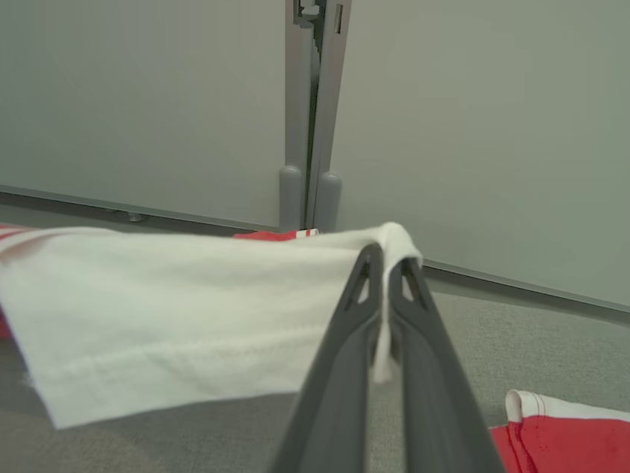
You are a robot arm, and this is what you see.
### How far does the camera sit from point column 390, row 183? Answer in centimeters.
approx. 65.7 cm

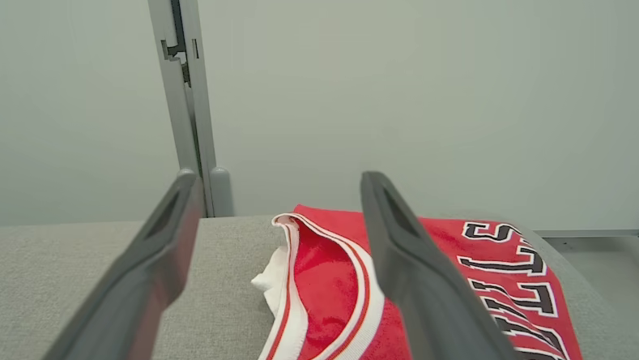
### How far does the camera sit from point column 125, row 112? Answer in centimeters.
approx. 71.8 cm

